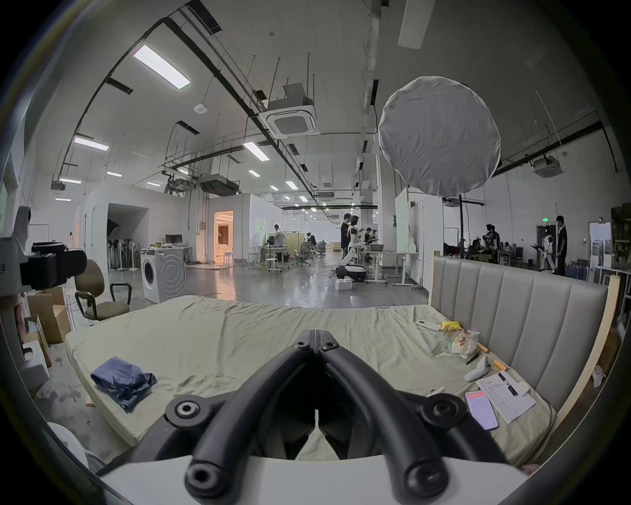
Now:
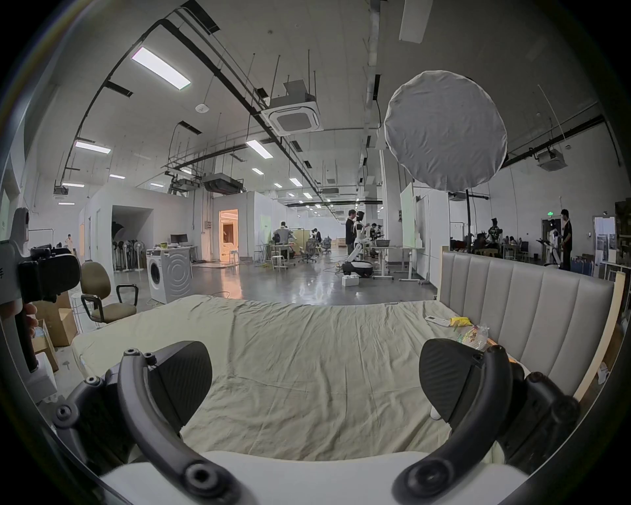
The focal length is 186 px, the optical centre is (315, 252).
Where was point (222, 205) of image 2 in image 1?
[217, 206]
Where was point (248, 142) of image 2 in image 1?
[246, 144]
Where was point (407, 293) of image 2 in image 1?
[400, 298]
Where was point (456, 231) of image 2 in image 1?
[450, 237]
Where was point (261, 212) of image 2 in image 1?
[256, 215]
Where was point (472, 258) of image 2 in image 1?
[463, 263]
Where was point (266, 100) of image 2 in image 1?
[265, 102]
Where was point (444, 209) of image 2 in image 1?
[438, 215]
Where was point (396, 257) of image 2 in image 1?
[390, 261]
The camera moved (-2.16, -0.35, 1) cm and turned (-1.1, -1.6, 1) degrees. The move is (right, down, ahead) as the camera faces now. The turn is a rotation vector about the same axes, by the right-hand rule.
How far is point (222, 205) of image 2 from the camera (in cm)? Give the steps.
Match in image 1: (217, 206)
Lens distortion: too large to triangulate
Estimated depth ≈ 749.1 cm
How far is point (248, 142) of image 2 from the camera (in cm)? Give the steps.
Match in image 1: (246, 144)
Lens distortion: too large to triangulate
Estimated depth ≈ 397.5 cm
